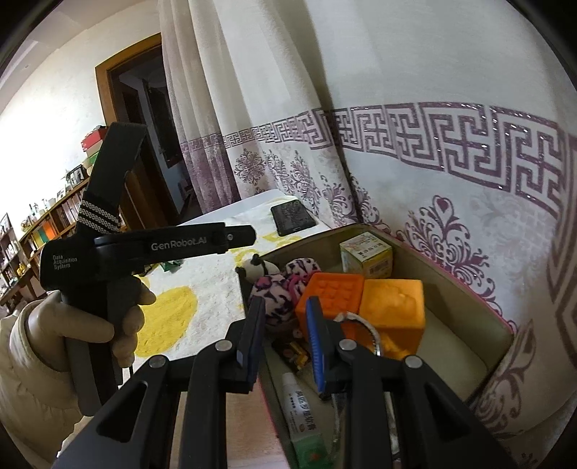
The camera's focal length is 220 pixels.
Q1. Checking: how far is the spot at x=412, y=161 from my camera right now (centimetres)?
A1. ~14.3 centimetres

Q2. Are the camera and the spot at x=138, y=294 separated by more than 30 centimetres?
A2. No

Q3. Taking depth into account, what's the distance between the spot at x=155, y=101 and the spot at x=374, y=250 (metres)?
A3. ~4.011 metres

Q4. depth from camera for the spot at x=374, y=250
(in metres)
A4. ~0.239 metres

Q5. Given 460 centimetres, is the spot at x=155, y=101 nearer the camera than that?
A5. Yes

